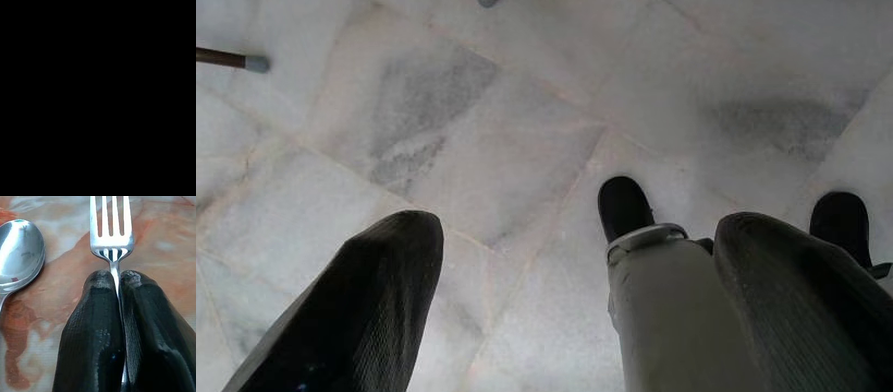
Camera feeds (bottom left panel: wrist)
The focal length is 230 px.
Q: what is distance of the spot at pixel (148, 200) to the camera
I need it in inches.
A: 8.2 inches
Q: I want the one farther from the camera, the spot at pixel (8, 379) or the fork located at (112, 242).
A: The fork located at (112, 242)
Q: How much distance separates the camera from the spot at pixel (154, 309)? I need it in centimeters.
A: 6.9 centimeters
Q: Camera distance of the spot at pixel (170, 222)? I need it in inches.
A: 7.2 inches
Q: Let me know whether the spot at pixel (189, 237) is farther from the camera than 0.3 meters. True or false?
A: False
